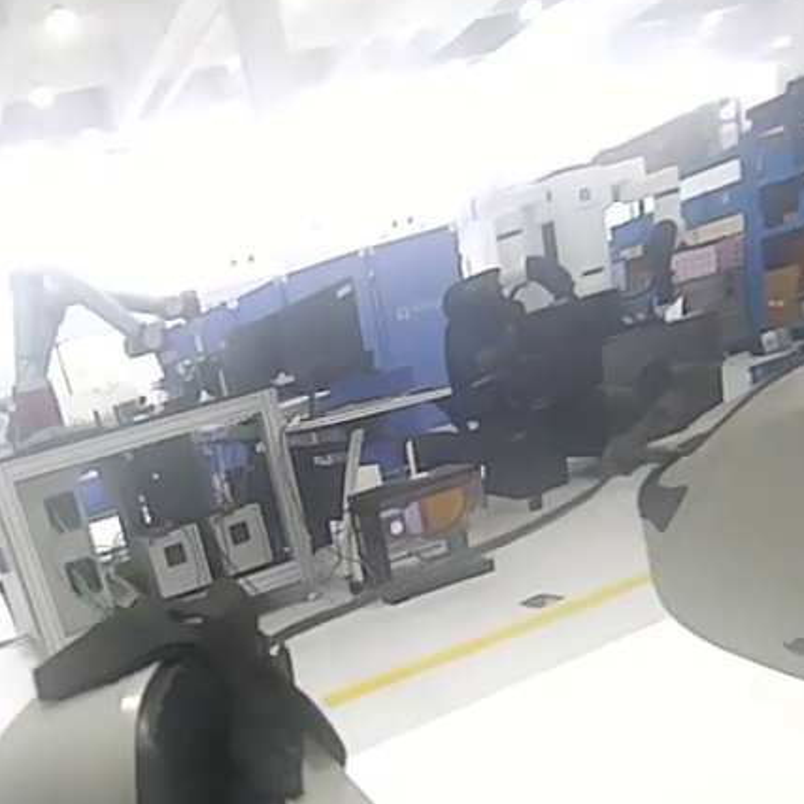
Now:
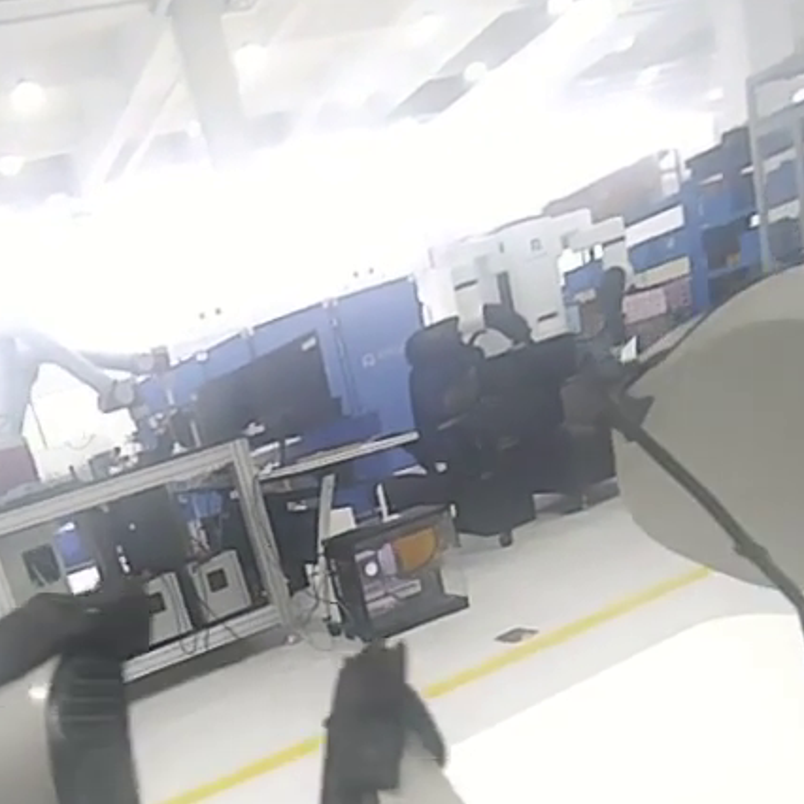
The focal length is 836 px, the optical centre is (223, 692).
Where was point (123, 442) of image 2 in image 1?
[149, 390]
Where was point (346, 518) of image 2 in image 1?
[373, 474]
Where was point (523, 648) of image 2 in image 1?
[547, 613]
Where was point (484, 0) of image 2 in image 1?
out of view
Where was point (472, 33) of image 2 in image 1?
out of view
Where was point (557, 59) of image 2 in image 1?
out of view
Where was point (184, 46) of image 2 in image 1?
out of view
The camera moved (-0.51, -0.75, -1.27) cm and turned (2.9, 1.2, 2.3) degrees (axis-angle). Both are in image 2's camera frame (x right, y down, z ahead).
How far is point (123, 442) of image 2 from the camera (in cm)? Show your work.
Match in image 1: (149, 390)
Lens distortion: small
Corrected for the turn = (149, 390) rotated by (-2.9, -1.2, -2.3) degrees = (122, 440)
Disparity in y = 440 − 442 = -2 px, too small to triangulate
Depth ≈ 411.5 cm
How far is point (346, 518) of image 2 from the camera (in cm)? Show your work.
Match in image 1: (373, 474)
Lens distortion: small
Corrected for the turn = (373, 474) rotated by (-2.9, -1.2, -2.3) degrees = (345, 514)
Disparity in y = 514 − 518 = -4 px, too small to triangulate
Depth ≈ 375.7 cm
